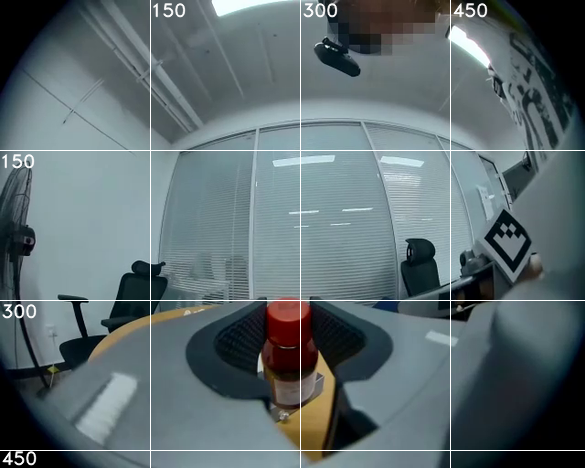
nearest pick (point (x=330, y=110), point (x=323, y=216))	point (x=323, y=216)
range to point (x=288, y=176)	1.11 m
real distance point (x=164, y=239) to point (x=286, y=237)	1.28 m
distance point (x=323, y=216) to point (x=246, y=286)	0.79 m
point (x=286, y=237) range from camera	1.02 m
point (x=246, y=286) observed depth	0.98 m
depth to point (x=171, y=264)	1.08 m
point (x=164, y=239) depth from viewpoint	1.14 m
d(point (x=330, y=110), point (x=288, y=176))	1.04 m
